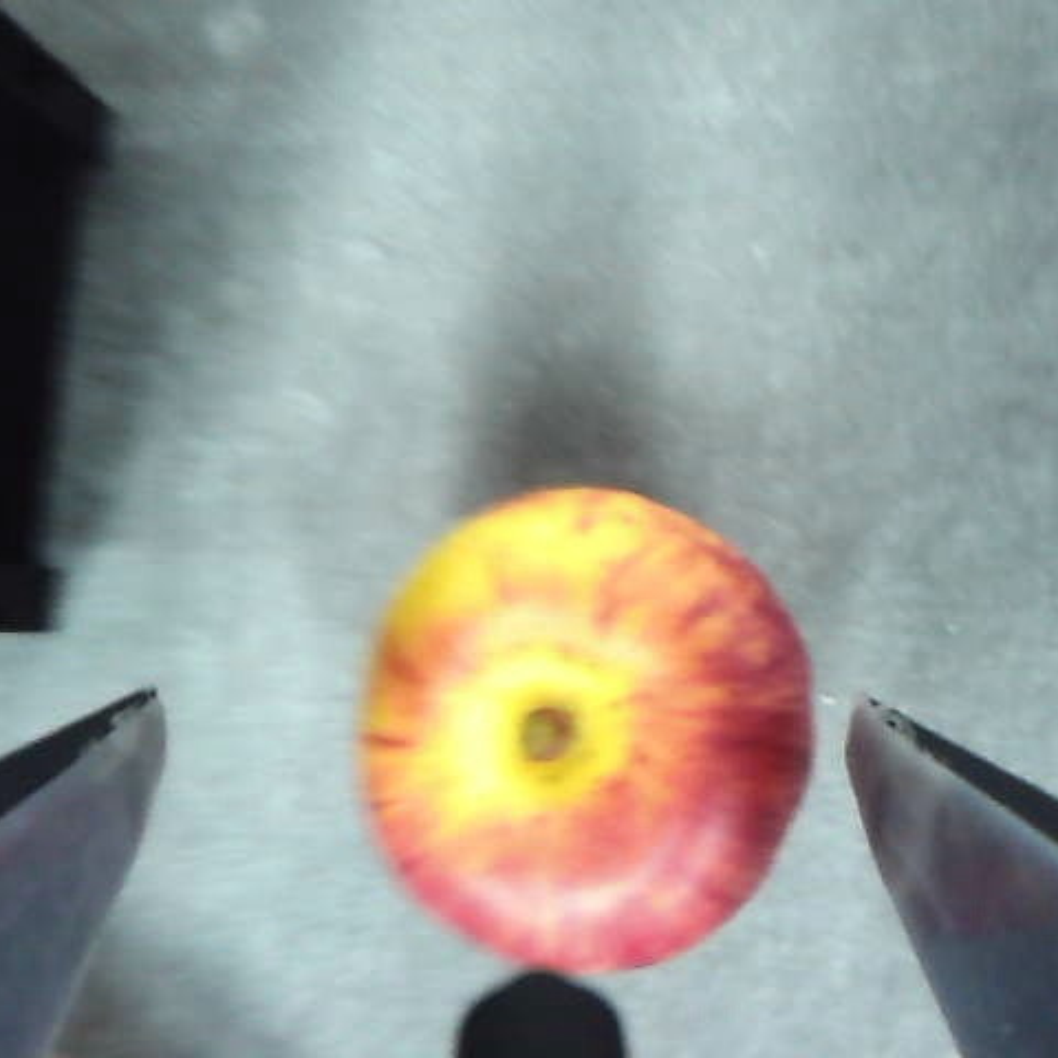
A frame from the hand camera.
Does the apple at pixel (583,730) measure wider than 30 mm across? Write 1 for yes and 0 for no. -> 1
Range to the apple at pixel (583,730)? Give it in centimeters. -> Roughly 13.9 cm from the viewpoint.
